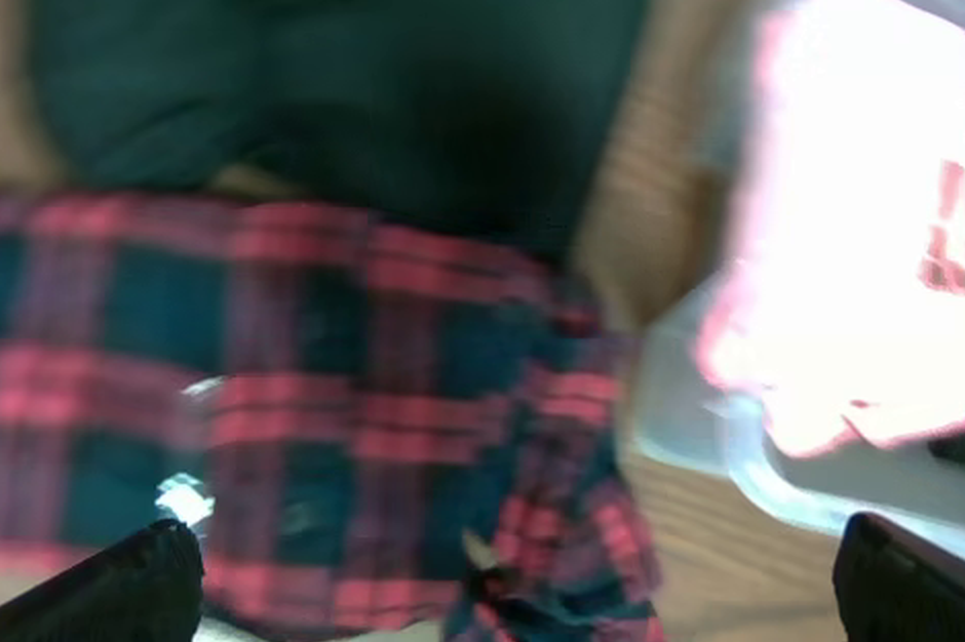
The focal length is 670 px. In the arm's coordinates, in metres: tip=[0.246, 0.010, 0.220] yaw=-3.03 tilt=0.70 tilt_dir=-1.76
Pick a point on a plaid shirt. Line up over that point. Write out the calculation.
Plaid shirt: pixel (409, 429)
Going straight down, the gripper lands at: (390, 488)
Error right in the image ≈ 0.007 m
Error up in the image ≈ 0.024 m
Image right, in the arm's axes = (cos(yaw), sin(yaw)) = (cos(-3.03), sin(-3.03)) = (-0.994, -0.111)
Image up, in the arm's axes = (-sin(yaw), cos(yaw)) = (0.111, -0.994)
Move = error right * image right + error up * image up = 0.007 * (-0.994, -0.111) + 0.024 * (0.111, -0.994) = (-0.004, -0.025) m
Target = tip + move = (0.246, 0.010) + (-0.004, -0.025) = (0.242, -0.015) m
Length of the move = sqrt((-0.004)^2 + (-0.025)^2) = 0.025 m
Already lined up (within 0.02 m)? 0.025 >= 0.02, so no
